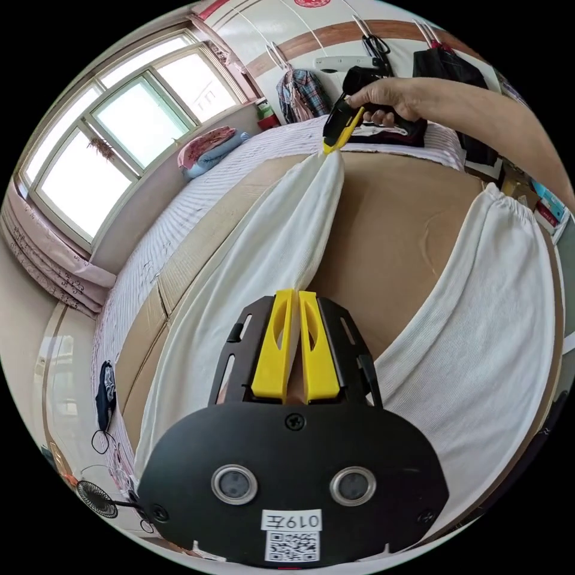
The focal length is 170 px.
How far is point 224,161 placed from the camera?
1.137 metres

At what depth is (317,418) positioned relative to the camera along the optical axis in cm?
4.7

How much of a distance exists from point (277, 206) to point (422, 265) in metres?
0.311

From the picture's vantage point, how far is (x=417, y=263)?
0.672ft

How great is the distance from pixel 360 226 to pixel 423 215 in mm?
124

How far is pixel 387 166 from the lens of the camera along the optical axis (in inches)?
12.48

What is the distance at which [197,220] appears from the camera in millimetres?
676

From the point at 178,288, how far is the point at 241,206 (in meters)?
0.318

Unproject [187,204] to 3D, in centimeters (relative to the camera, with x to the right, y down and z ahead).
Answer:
(-70.7, -59.4, 93.3)

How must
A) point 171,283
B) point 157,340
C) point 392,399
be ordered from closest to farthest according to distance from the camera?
point 392,399, point 157,340, point 171,283

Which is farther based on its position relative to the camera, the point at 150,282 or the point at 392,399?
the point at 150,282

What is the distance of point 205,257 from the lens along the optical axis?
42.7cm

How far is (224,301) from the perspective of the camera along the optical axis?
1.012 feet

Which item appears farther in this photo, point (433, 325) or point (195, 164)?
point (195, 164)

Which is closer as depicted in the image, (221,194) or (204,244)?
(204,244)

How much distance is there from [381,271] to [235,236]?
334 mm

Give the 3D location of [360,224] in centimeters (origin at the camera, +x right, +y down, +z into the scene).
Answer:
(12.4, -11.9, 27.4)

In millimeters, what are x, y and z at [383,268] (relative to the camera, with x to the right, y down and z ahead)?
(135, -34, 224)

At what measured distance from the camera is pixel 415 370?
5.89 inches

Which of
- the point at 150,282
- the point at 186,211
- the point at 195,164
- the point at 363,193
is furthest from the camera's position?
the point at 195,164

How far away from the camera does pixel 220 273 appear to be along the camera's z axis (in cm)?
34.3

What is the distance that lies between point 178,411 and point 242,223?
0.456 metres

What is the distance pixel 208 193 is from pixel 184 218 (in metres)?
0.198
